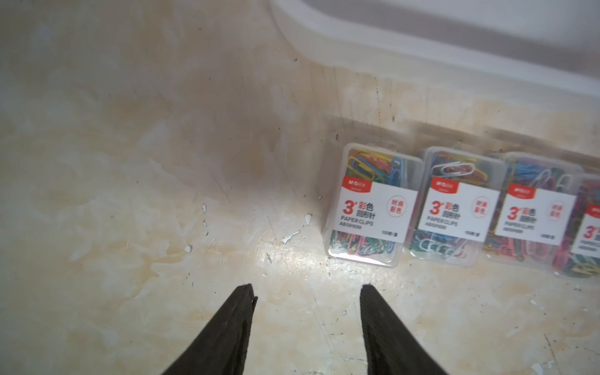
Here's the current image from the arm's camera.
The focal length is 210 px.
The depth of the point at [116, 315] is 15.8 cm.
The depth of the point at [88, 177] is 14.1 cm.
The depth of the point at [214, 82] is 13.5 cm.
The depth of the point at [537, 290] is 17.1 cm.
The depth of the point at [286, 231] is 15.4 cm.
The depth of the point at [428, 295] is 16.7 cm.
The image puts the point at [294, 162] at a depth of 14.6 cm.
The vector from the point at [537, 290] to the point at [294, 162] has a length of 22.1 cm.
